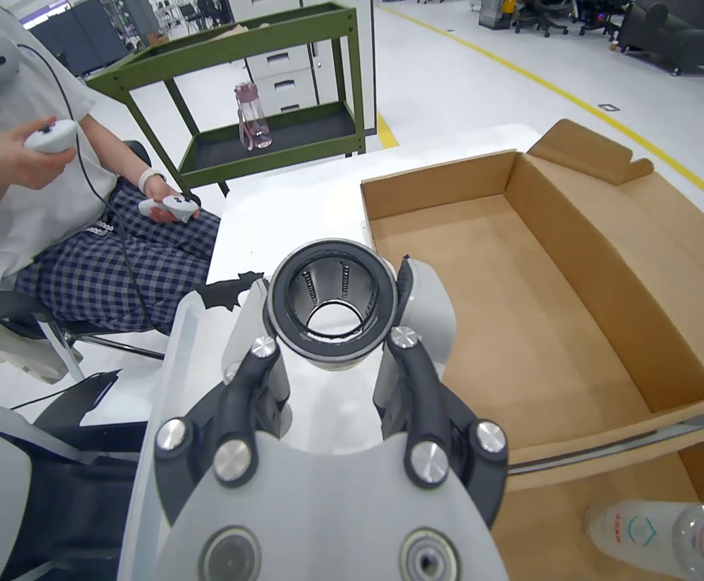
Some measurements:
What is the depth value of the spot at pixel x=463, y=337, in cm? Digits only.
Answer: 26.9
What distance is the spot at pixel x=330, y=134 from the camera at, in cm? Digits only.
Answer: 96.5
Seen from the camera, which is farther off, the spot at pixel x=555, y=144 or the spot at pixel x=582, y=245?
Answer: spot at pixel x=555, y=144
